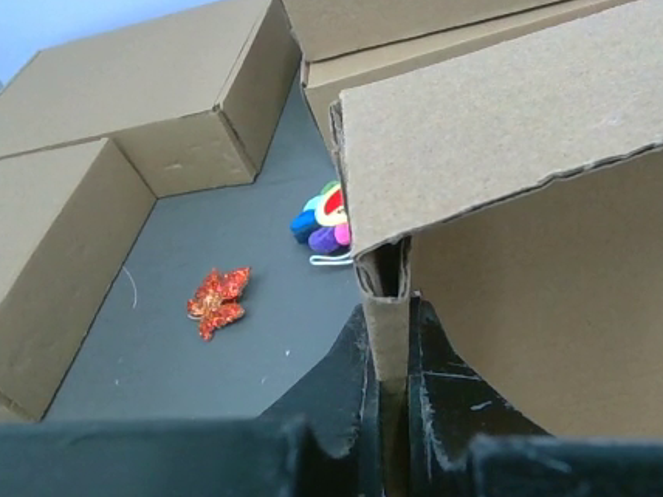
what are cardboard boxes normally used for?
packing, storing or shipping things
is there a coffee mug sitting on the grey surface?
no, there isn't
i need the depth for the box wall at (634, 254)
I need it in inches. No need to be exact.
6 inches.
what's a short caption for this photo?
gripper pinching a cardboard edge above small trinkets
